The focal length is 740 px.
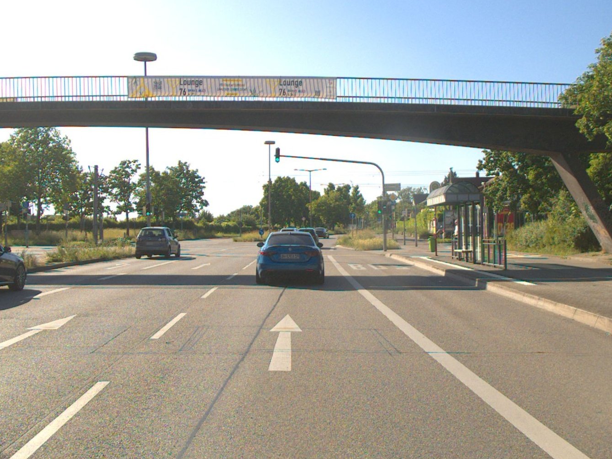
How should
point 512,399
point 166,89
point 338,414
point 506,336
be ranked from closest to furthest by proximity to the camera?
point 338,414 < point 512,399 < point 506,336 < point 166,89

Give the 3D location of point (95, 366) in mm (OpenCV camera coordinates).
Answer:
(-2410, 1493, 8387)

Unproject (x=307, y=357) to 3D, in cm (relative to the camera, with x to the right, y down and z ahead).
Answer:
(2, 148, 896)

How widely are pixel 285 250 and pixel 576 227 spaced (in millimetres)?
18559

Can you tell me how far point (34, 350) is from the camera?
959cm

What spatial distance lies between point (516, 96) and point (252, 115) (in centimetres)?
1163

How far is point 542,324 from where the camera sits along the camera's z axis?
11.8 meters

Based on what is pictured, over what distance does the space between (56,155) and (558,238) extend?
56.5m

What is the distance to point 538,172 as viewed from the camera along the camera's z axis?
4224cm

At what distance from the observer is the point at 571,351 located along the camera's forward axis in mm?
9424

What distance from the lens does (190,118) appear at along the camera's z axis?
95.9ft

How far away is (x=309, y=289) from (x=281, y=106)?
447 inches

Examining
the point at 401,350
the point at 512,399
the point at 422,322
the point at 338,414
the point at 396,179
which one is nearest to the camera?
the point at 338,414

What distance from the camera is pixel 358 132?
98.7 ft

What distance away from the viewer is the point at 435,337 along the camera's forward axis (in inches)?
419

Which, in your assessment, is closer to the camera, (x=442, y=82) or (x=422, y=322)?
(x=422, y=322)

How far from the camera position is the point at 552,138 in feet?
96.6

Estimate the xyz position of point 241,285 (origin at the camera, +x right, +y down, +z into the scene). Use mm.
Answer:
(-1700, 1402, 19305)

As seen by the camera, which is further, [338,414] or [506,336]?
[506,336]

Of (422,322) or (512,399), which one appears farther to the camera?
(422,322)

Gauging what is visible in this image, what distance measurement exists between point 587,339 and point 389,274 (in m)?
13.1

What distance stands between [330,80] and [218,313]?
16.3m

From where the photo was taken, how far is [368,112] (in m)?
29.3
